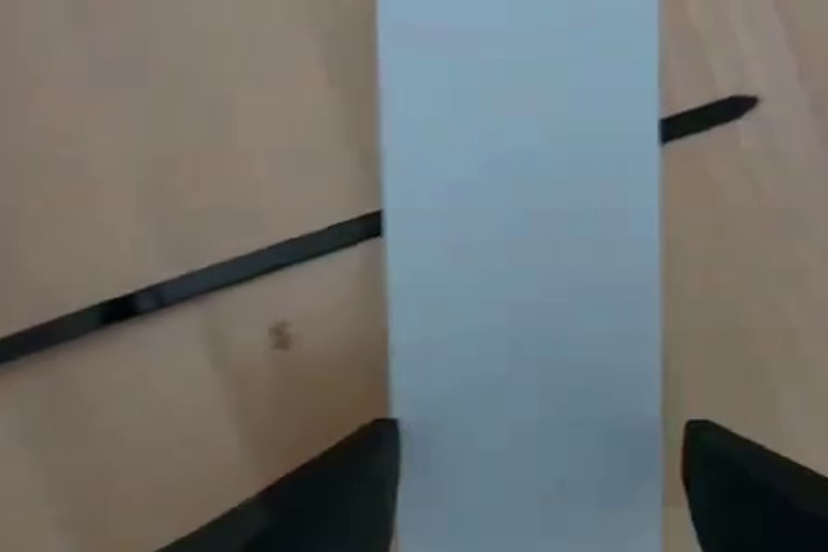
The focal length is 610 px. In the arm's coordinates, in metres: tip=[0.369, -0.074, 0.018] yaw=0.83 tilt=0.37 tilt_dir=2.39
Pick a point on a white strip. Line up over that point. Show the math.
White strip: pixel (521, 154)
Spot straight below the gripper: (544, 434)
Offset right in the picture ≈ -0.004 m
Offset up in the picture ≈ 0.053 m
Picture right, in the arm's axes = (cos(yaw), sin(yaw)) = (cos(0.83), sin(0.83)) = (0.675, 0.738)
Picture up, in the arm's axes = (-sin(yaw), cos(yaw)) = (-0.738, 0.675)
Move = offset right · picture right + offset up · picture up = -0.004 · (0.675, 0.738) + 0.053 · (-0.738, 0.675) = (-0.042, 0.033) m
Goal = tip + move = (0.369, -0.074) + (-0.042, 0.033) = (0.327, -0.041) m
Distance to move = √((-0.042)² + 0.033²) = 0.053 m
Lined up to begin with (within 0.02 m)? 0.053 ≥ 0.02, so no
